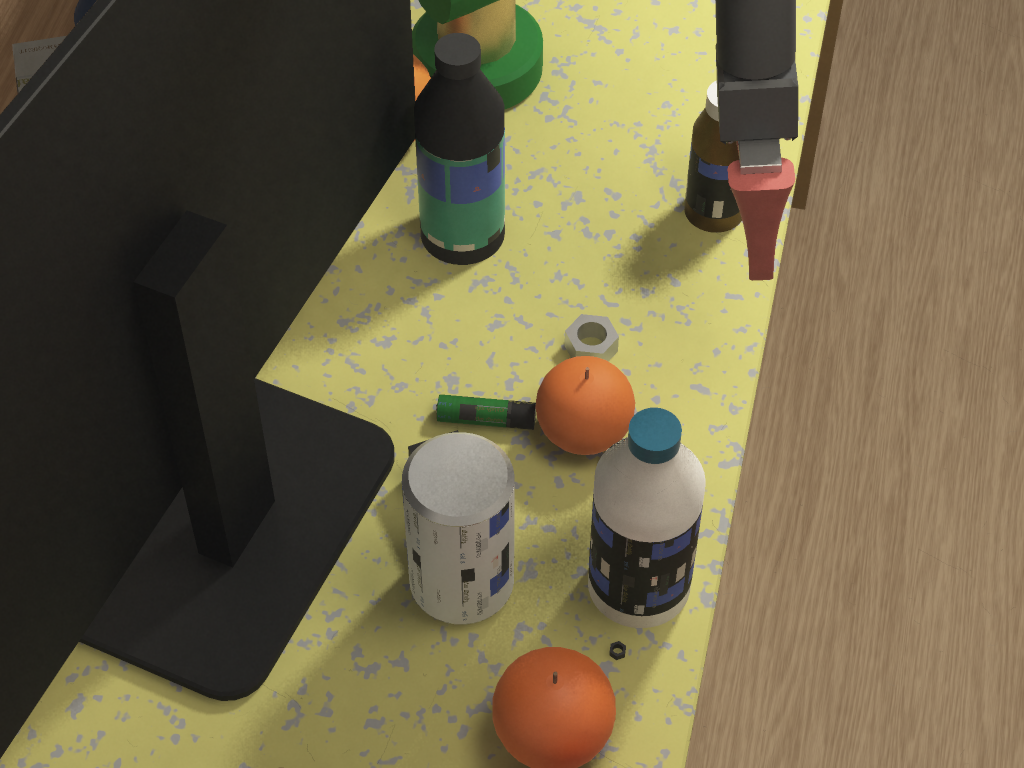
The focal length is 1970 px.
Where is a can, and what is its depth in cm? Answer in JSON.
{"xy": [459, 527], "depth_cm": 113.5}
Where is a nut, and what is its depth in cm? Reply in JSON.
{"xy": [594, 330], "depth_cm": 135.8}
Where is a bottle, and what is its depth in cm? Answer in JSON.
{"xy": [460, 156], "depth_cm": 131.3}
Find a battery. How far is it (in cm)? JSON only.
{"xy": [486, 412], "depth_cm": 130.7}
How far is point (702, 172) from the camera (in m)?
1.378
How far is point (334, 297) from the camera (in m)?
1.386
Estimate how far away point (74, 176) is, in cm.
93.8
